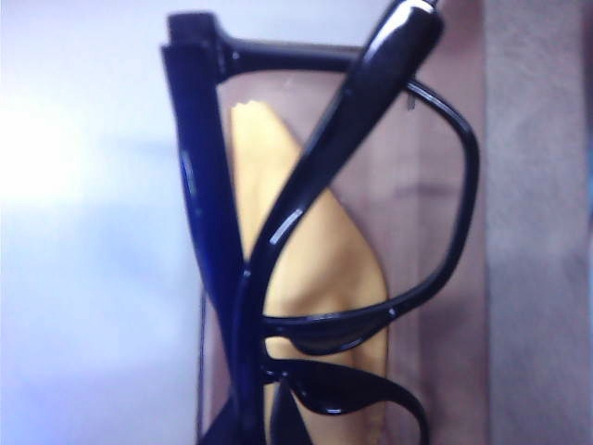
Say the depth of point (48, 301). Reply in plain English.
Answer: About 12.7cm from the camera.
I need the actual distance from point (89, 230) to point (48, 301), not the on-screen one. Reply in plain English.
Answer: It's about 2.4cm.
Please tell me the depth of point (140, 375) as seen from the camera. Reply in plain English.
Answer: Depth: 12.9cm.
